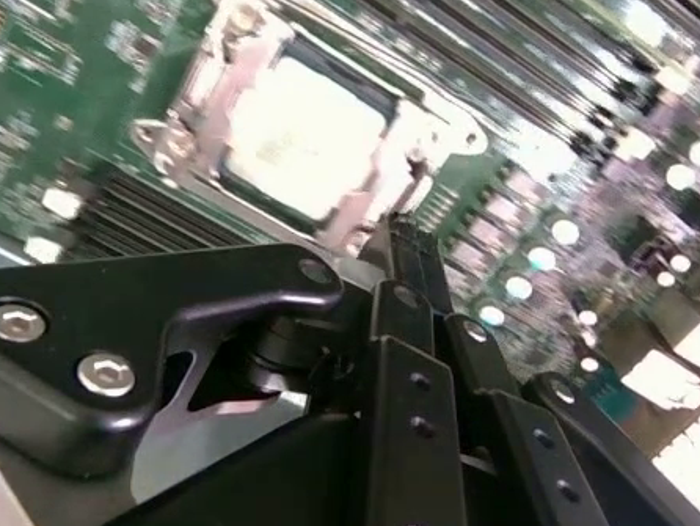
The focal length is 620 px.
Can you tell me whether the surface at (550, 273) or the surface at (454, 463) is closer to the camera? The surface at (454, 463).
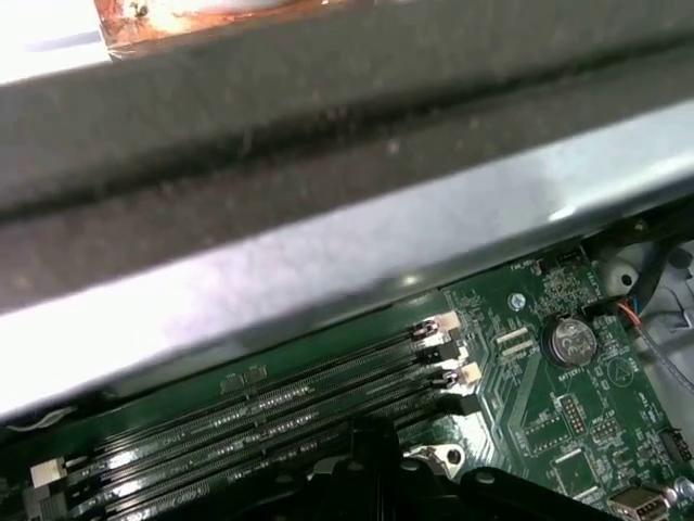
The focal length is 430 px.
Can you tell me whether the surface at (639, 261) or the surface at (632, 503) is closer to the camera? The surface at (632, 503).
